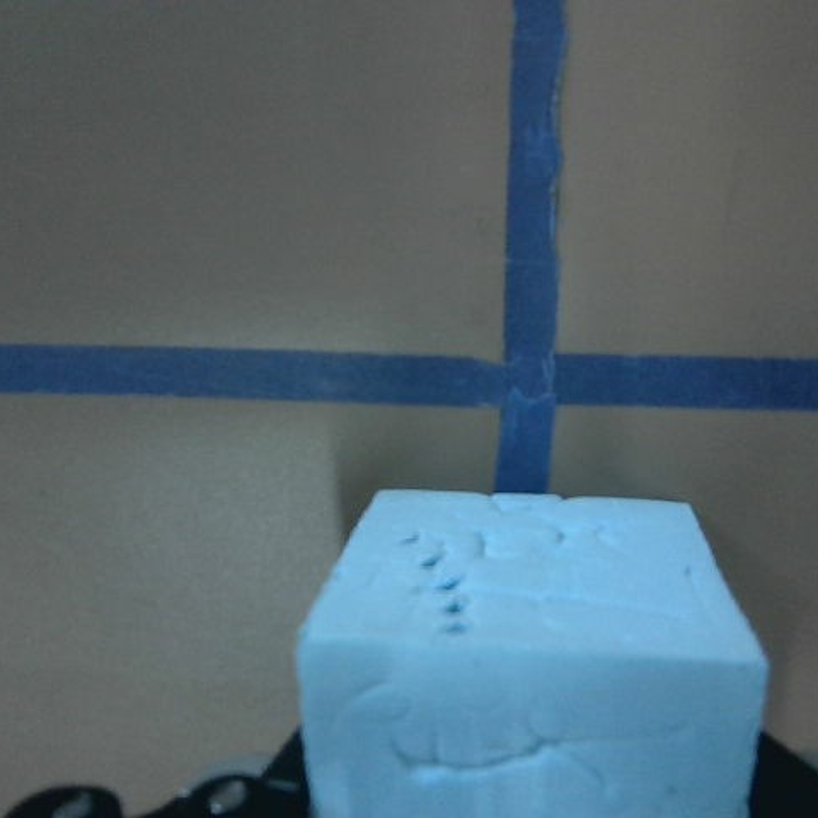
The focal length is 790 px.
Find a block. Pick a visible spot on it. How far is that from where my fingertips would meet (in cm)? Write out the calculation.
Where the fingertips would meet: pixel (508, 694), depth ≈ 16.0 cm
Block: pixel (512, 655), depth ≈ 10.0 cm
Forward = object depth − fingertip depth = 10.0 − 16.0 = -6.0 cm
Right of the fingertips ≈ -0.4 cm
Down from the fingertips ≈ -2.7 cm
Total distance = √(forward² + right² + down²) = √((-6.0)² + (-0.4)² + (-2.7)²) = 6.6 cm
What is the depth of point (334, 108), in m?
0.143
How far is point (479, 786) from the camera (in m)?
0.103
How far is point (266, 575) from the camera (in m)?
0.165
